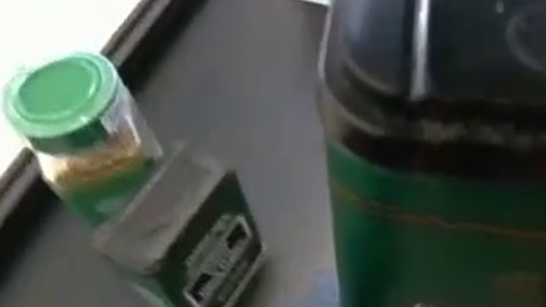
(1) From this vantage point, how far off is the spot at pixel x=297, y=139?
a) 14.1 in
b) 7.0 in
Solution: a
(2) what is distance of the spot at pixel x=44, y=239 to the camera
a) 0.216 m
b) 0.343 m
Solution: b
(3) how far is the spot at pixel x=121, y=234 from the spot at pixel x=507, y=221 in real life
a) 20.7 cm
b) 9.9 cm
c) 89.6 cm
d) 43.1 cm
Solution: a
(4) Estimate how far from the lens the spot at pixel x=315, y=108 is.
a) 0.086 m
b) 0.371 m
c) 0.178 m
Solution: b
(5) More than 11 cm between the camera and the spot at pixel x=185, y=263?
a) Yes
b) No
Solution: a
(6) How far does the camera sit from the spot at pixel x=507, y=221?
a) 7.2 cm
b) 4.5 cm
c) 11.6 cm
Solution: b
